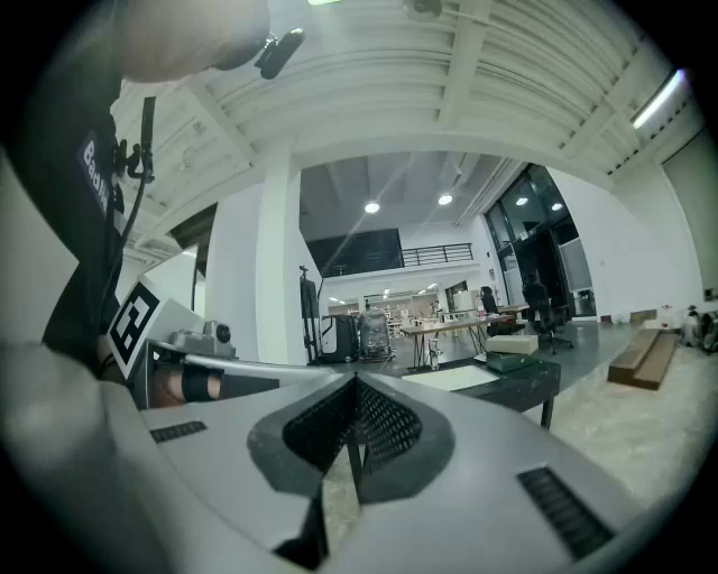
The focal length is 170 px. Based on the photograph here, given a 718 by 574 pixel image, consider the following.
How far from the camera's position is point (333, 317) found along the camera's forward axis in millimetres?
3653

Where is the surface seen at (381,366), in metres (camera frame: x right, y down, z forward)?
(0.435, 1.465, 3.019)

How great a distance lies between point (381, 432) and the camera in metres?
0.076

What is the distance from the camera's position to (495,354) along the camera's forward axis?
2.208 ft

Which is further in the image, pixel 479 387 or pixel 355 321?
pixel 355 321

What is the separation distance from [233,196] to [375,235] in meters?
5.753

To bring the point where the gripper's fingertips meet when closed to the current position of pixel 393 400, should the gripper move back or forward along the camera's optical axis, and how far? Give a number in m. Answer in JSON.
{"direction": "back", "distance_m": 0.035}

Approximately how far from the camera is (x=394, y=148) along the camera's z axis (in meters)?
1.291

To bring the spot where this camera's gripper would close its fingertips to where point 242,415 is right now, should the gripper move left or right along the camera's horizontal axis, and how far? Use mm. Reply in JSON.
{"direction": "left", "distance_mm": 40}

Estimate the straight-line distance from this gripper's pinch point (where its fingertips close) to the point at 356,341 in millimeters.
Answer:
3726

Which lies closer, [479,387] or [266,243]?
[479,387]

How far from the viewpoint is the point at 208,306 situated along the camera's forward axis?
51.55 inches

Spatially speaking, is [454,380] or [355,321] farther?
[355,321]

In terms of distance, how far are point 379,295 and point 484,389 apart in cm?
573.6

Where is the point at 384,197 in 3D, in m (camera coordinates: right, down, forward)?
(0.868, -3.128, 5.376)

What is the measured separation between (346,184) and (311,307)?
3.933 meters

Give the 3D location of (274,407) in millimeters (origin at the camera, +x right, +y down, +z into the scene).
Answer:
(-37, 52, 61)

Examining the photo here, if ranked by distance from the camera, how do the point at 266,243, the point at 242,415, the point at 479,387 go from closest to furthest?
the point at 242,415 → the point at 479,387 → the point at 266,243

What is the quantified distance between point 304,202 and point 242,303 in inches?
193.45

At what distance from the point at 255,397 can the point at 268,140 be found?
2.057 m

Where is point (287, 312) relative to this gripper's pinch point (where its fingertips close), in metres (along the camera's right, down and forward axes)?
(-0.446, 0.097, 0.918)

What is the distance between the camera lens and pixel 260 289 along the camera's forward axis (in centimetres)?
100.7

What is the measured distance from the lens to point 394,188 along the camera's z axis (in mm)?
4985

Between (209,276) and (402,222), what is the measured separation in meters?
6.607

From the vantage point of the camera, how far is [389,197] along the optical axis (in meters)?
5.372

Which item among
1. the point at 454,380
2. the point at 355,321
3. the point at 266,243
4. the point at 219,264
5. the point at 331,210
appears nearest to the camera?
the point at 454,380

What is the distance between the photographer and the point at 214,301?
131.5 centimetres
